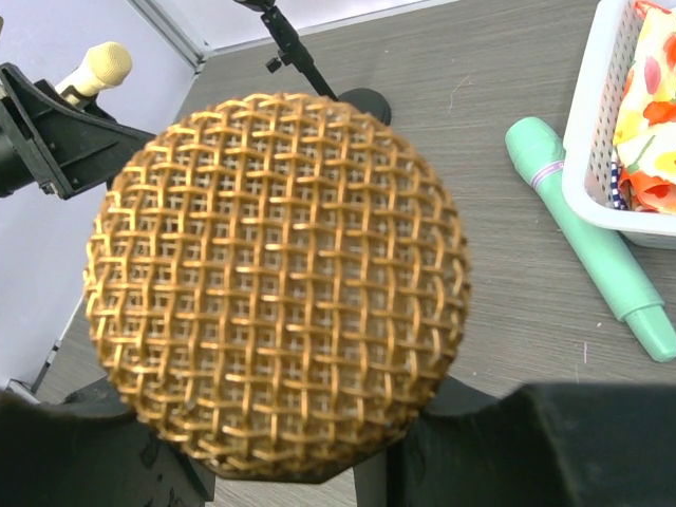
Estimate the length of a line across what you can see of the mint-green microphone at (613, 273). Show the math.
True span ≈ 23.0 cm
Opposite edges: (517, 123), (669, 359)
Span in pixels = sqrt((669 - 517)^2 + (359 - 123)^2) = 281 px
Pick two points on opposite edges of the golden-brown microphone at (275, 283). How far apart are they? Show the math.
True span ≈ 5.3 cm
Opposite edges: (173, 443), (379, 123)
Span in pixels = sqrt((379 - 173)^2 + (443 - 123)^2) = 381 px
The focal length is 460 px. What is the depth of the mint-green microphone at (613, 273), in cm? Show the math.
Depth = focal length * true span / span in pixels = 460 * 23.0 / 281 = 37.7 cm
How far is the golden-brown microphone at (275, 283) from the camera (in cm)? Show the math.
Depth = focal length * true span / span in pixels = 460 * 5.3 / 381 = 6.4 cm
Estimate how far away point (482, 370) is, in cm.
38.8
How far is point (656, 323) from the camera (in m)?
0.315
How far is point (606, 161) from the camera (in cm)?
33.8
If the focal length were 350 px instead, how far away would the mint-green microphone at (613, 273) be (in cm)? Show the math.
Depth = focal length * true span / span in pixels = 350 * 23.0 / 281 = 28.6 cm
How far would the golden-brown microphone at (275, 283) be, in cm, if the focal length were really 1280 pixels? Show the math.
Depth = focal length * true span / span in pixels = 1280 * 5.3 / 381 = 17.8 cm
